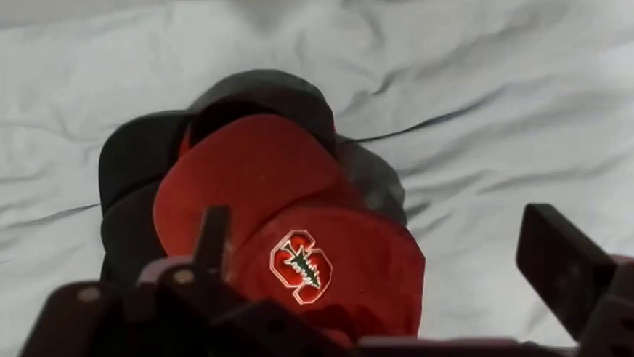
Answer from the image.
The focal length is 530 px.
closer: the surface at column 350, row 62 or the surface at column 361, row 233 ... surface at column 361, row 233
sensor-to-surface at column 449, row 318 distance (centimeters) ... 51.5
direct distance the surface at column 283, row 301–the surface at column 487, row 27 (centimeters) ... 26.6
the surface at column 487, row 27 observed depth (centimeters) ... 43.2
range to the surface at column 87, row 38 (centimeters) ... 44.4
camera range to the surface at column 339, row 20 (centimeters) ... 43.6
